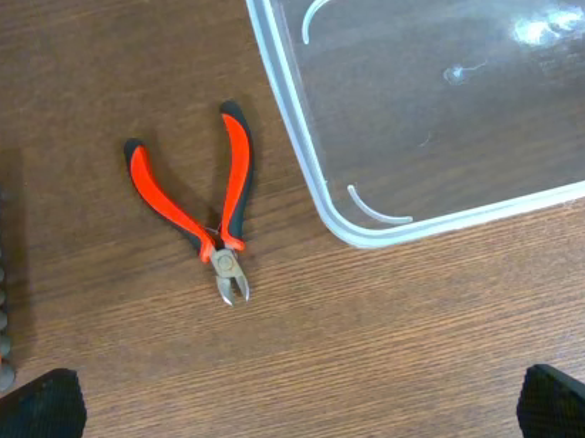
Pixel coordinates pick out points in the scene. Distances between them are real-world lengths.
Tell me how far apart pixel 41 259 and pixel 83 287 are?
0.100 feet

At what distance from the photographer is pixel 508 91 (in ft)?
0.837

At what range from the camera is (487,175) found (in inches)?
9.71

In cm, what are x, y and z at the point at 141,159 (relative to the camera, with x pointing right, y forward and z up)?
(-8.2, 25.5, 3.2)

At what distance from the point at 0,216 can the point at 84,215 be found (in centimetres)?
5.2

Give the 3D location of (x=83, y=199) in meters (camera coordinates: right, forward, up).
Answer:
(-0.120, 0.268, 0.011)

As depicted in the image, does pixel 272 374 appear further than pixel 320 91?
No

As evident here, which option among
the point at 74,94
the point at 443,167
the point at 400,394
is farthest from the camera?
the point at 74,94

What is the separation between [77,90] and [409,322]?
0.236 metres

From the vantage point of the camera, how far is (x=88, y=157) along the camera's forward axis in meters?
0.273

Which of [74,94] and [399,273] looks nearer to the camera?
[399,273]

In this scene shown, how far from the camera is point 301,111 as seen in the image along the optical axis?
10.42 inches

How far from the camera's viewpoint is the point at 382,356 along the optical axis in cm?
23.3

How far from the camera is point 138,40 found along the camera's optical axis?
28.7 cm

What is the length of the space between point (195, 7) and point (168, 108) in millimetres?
68

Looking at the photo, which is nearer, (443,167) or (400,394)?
(400,394)

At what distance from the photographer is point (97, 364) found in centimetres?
24.7

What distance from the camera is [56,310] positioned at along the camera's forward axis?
25.6cm

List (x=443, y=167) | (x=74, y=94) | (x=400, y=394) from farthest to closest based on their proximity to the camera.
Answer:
(x=74, y=94), (x=443, y=167), (x=400, y=394)

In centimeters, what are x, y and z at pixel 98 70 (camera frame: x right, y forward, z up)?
(-11.8, 28.5, 9.0)

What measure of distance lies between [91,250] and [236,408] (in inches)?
4.65

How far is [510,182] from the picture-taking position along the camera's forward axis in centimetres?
24.5

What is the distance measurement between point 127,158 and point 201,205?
0.170 feet
